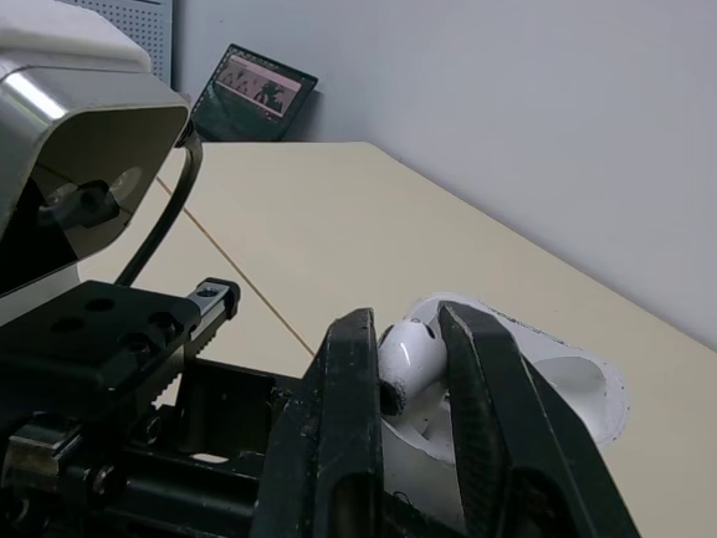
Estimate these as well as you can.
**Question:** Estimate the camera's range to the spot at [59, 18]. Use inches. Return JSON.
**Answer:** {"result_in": 3.4}

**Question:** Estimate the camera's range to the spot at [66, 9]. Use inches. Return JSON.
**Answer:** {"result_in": 3.6}

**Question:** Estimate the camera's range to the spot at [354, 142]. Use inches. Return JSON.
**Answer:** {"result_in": 33.3}

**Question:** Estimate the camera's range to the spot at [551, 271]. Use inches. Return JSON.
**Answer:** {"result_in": 24.9}

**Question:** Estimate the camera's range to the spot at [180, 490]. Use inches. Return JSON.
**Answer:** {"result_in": 3.8}

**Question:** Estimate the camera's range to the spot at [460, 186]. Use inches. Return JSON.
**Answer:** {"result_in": 29.8}

